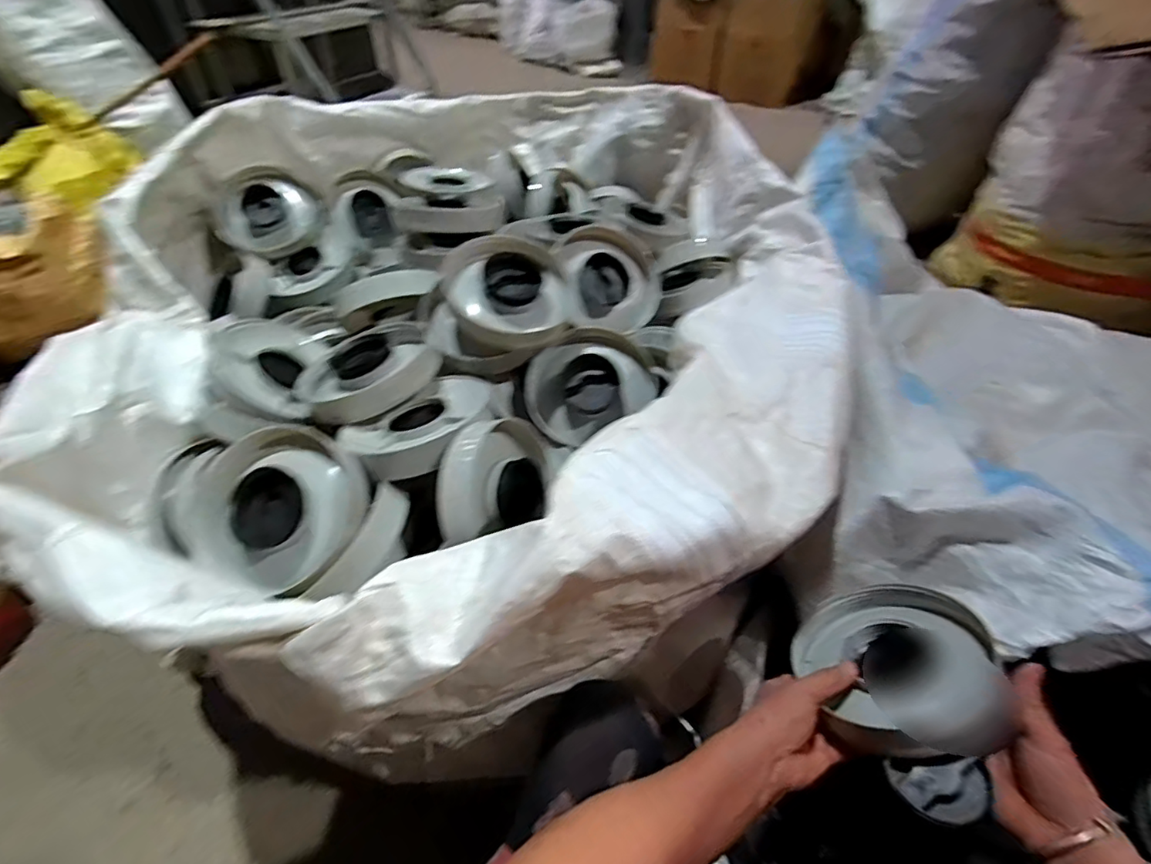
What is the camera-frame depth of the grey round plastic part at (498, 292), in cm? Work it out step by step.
Edge pixels: (440, 291), (571, 291)
Physical size parallel to the image plane ~ 16.1 cm
Size in the image = 571 - 440 = 131 px
Focal length ~ 560 px
Distance = focal length * physical size / size in the image = 560 * 16.1 / 131 = 68.8 cm
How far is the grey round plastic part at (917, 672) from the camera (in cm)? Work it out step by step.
Edge pixels: (792, 671), (1004, 671)
Physical size parallel to the image plane ~ 18.8 cm
Size in the image = 1004 - 792 = 212 px
Distance = focal length * physical size / size in the image = 560 * 18.8 / 212 = 49.7 cm
